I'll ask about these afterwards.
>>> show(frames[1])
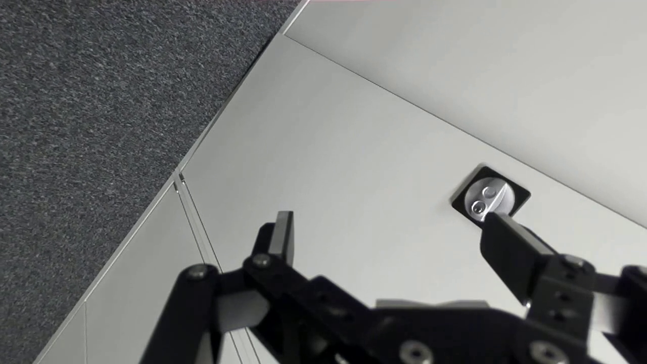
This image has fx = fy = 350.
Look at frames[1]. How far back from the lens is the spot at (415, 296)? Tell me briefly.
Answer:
58.0 cm.
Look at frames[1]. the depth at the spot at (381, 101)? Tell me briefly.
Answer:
Close to 79.1 cm.
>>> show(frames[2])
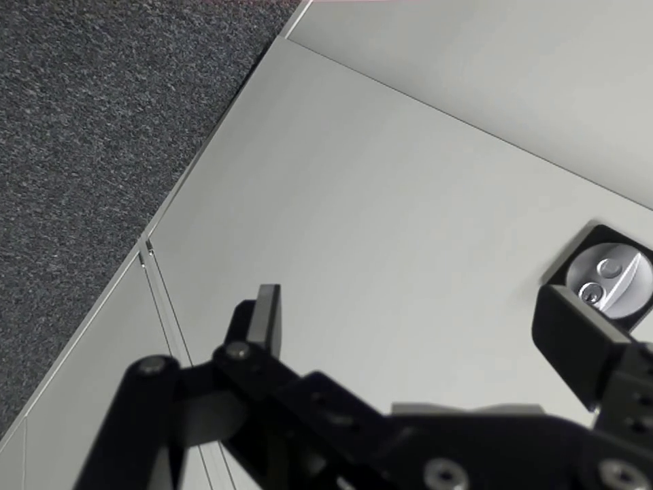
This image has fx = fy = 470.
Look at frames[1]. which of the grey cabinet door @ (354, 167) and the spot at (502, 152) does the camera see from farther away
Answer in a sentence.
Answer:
The grey cabinet door @ (354, 167) sits farther back.
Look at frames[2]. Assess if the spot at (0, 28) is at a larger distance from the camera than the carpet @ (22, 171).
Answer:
No
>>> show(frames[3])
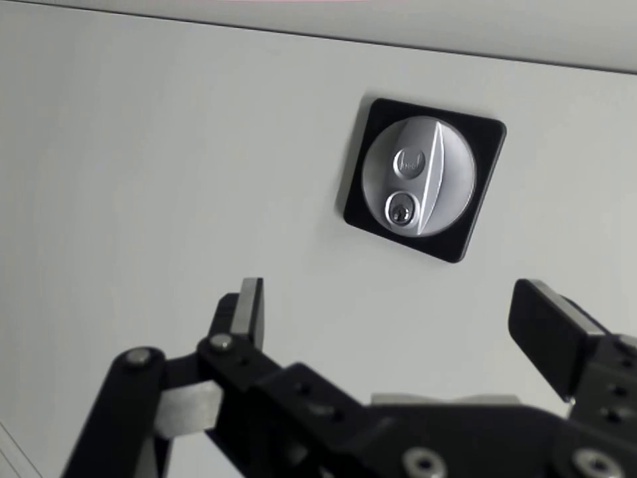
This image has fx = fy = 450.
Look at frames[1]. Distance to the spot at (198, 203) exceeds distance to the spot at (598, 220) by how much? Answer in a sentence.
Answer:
That's about 66.9 cm.
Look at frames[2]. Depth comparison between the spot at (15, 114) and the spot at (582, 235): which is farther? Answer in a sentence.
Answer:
The spot at (15, 114) is the farther one.
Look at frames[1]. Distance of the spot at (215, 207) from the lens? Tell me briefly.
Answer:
Estimated at 106.5 cm.
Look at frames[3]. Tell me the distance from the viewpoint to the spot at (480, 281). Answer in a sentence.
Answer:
I'd estimate 29.0 cm.
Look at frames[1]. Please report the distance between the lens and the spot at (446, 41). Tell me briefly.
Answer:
75.2 cm, roughly.
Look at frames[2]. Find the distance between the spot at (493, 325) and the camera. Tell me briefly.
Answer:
Depth: 52.5 cm.
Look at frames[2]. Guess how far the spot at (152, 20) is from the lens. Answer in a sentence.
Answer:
The depth is 104.0 cm.
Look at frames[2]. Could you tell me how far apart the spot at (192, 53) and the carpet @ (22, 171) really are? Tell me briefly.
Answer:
Just about 48.8 cm.
